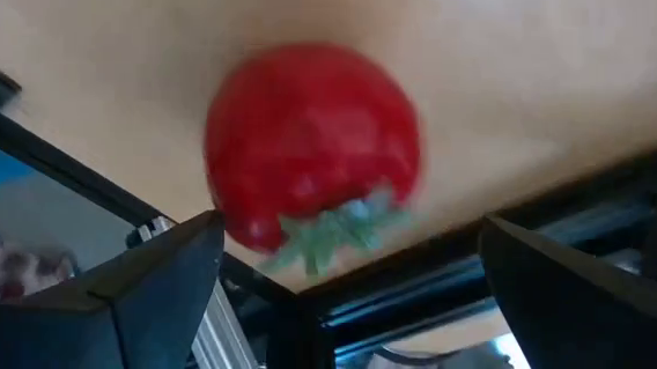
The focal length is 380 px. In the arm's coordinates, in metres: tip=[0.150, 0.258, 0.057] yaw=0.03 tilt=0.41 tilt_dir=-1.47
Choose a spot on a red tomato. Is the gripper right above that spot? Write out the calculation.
Red tomato: at (311, 131)
Where the gripper would land: (355, 222)
Gap right in the image ≈ -0.012 m
Gap up in the image ≈ 0.024 m
Image right, in the arm's axes = (cos(yaw), sin(yaw)) = (cos(0.03), sin(0.03)) = (1.000, 0.030)
Image up, in the arm's axes = (-sin(yaw), cos(yaw)) = (-0.030, 1.000)
Move = gap right × image right + gap up × image up = -0.012 × (1.000, 0.030) + 0.024 × (-0.030, 1.000) = (-0.013, 0.024) m
New position = tip + move = (0.150, 0.258) + (-0.013, 0.024) = (0.137, 0.282) m
Distance to move = √((-0.013)² + 0.024²) = 0.027 m
Lined up (within 0.02 m)? 0.027 ≥ 0.02, so no
